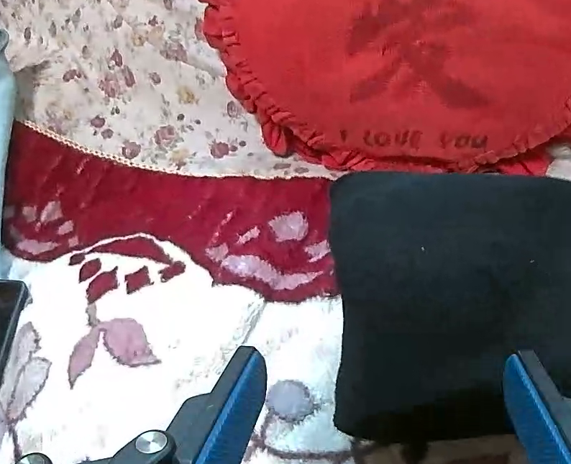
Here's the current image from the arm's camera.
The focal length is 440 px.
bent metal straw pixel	Not in frame
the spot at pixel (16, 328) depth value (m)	0.301
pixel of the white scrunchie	Not found
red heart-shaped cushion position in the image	(426, 32)
